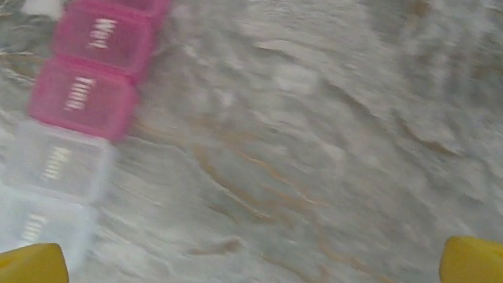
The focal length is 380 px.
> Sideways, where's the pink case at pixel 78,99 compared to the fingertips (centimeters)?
left 7.5 cm
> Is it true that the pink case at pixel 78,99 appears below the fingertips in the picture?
no
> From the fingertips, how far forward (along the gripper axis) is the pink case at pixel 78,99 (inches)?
~3.2 in
